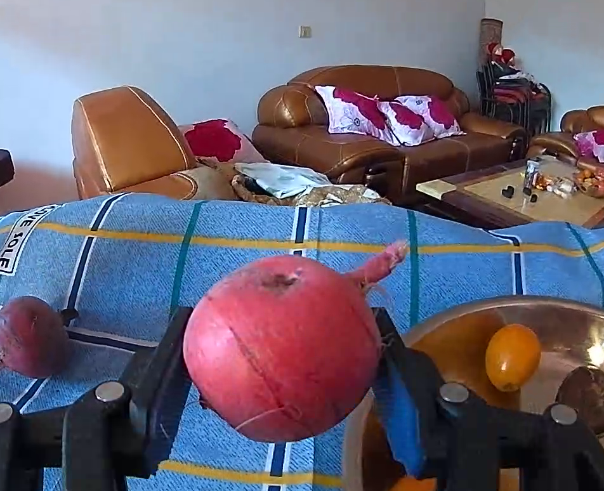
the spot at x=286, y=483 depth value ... 16 centimetres.
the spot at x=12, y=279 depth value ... 24 centimetres.
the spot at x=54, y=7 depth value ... 155 centimetres.
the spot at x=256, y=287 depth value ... 9 centimetres.
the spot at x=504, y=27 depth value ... 345 centimetres.
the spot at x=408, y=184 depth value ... 215 centimetres.
